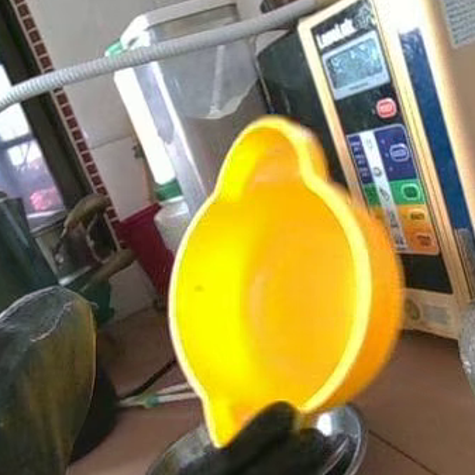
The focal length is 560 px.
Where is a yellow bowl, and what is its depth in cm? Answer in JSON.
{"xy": [288, 279], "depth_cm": 31.3}
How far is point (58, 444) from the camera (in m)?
0.080
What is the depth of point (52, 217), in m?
0.742
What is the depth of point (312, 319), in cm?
30.2
